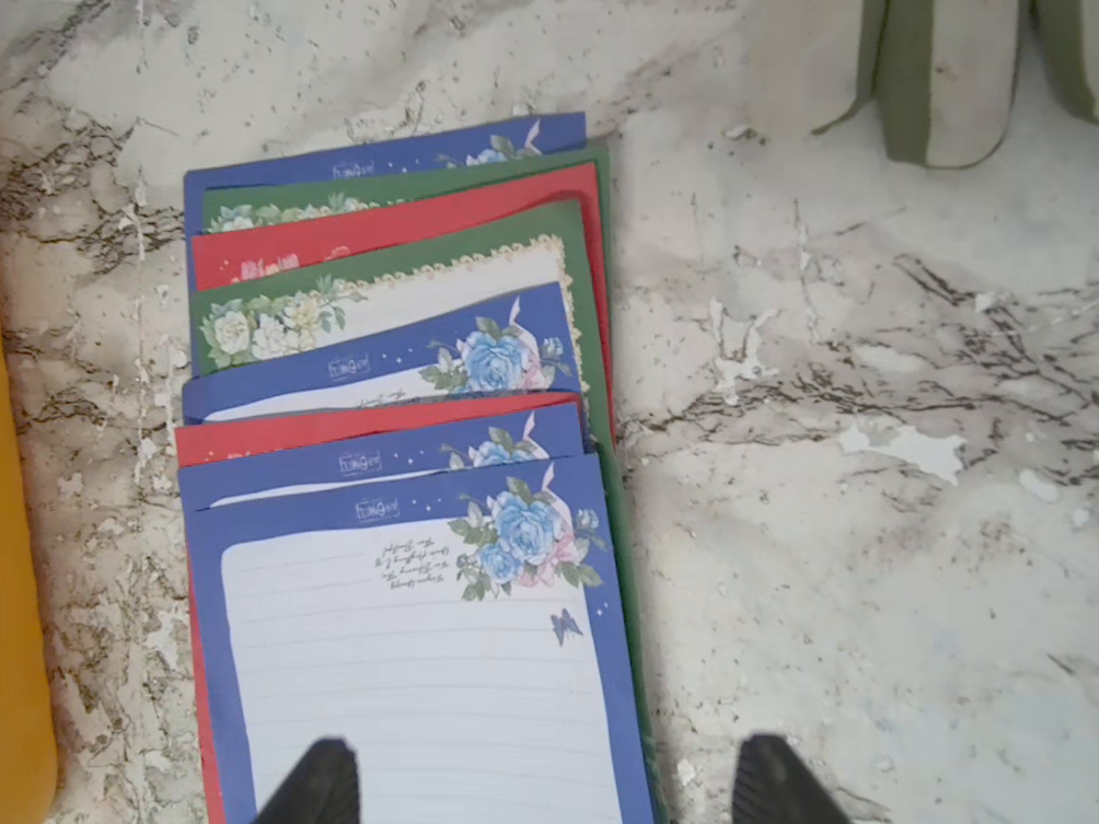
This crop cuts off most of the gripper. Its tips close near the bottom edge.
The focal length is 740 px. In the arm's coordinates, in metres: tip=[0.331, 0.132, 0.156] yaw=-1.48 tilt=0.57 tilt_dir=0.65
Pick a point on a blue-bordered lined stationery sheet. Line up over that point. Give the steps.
Blue-bordered lined stationery sheet: pixel (407, 611)
Going straight down, the gripper lands at: (680, 543)
Offset right in the picture ≈ -0.097 m
Offset up in the picture ≈ -0.030 m
Picture right, in the arm's axes = (cos(yaw), sin(yaw)) = (cos(-1.48), sin(-1.48)) = (0.091, -0.996)
Picture up, in the arm's axes = (-sin(yaw), cos(yaw)) = (0.996, 0.091)
Move = offset right × picture right + offset up × picture up = -0.097 × (0.091, -0.996) + (-0.030) × (0.996, 0.091) = (-0.039, 0.094) m
Target = tip + move = (0.331, 0.132) + (-0.039, 0.094) = (0.292, 0.226) m
Distance to move = √((-0.039)² + 0.094²) = 0.102 m
Lined up before moving (within 0.02 m)? 0.102 ≥ 0.02, so no
